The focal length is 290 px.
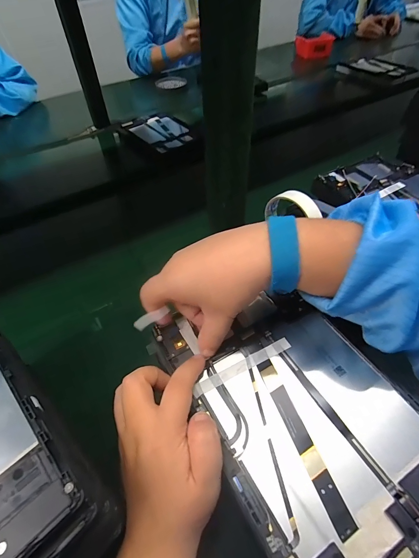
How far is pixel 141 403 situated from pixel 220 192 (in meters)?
0.28

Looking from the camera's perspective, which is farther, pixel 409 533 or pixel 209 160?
pixel 209 160

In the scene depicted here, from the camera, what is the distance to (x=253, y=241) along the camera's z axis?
20.5 cm

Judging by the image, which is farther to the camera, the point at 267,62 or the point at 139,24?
the point at 267,62

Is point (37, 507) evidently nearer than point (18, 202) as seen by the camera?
Yes

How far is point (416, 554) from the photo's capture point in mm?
170

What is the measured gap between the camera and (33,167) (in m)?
1.20

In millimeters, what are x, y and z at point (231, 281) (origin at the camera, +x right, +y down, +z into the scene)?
(15, 2, 203)

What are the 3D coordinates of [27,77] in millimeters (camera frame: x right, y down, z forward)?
(-653, -721, 1058)

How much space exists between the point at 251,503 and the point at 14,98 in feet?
4.30

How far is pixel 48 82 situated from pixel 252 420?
2.34 meters

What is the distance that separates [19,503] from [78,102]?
4.564 ft

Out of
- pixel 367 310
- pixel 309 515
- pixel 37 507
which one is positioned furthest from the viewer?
pixel 367 310

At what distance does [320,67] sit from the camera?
60.70 inches

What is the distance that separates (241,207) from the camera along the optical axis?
1.345 feet

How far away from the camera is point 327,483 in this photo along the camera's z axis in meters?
0.20

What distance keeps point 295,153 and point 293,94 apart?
0.66 meters

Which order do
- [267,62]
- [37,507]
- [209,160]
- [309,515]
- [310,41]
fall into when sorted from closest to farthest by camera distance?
[37,507] → [309,515] → [209,160] → [310,41] → [267,62]

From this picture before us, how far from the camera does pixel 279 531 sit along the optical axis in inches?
7.10

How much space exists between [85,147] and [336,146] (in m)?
1.06

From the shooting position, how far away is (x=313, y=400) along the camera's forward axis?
0.23m

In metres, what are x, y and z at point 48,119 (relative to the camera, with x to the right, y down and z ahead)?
(-0.635, -0.627, 1.162)

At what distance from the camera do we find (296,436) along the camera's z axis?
0.701 ft
